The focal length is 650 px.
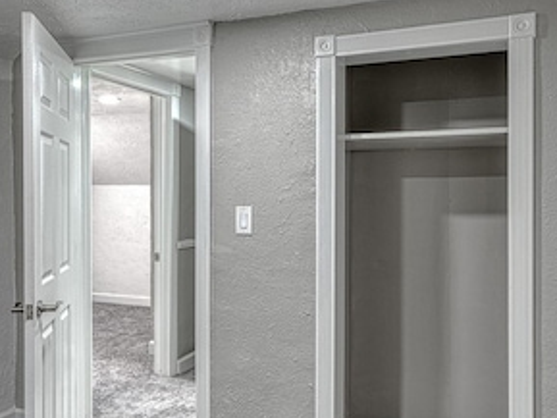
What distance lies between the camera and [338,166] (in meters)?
2.71

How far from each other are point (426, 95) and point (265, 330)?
4.64ft

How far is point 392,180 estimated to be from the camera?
11.0 feet

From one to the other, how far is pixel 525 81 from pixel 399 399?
179 cm

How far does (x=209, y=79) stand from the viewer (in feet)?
9.34

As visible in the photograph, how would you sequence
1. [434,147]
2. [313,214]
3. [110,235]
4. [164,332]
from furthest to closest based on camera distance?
[110,235] → [164,332] → [434,147] → [313,214]

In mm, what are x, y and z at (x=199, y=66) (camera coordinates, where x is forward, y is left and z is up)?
(2870, 358, 642)

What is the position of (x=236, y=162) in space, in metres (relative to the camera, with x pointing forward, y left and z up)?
(2.85, 0.19, 0.21)

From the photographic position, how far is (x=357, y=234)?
3427 mm

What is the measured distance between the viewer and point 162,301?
4.43 m

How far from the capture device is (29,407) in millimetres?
2428

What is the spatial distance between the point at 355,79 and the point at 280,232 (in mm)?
1012

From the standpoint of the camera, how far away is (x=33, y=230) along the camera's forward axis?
7.85ft

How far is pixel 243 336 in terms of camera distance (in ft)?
9.41

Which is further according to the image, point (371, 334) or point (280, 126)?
point (371, 334)

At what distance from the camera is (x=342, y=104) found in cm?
273

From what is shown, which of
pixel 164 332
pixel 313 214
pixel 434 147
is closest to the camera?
pixel 313 214

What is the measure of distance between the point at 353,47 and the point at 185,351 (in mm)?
2746

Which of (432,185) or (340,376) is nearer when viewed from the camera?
(340,376)

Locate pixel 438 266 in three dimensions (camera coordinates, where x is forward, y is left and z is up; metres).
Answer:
(3.28, -0.79, -0.29)

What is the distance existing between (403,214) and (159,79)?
1.85 metres

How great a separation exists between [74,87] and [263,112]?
1.07 m

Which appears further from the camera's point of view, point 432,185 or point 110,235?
point 110,235
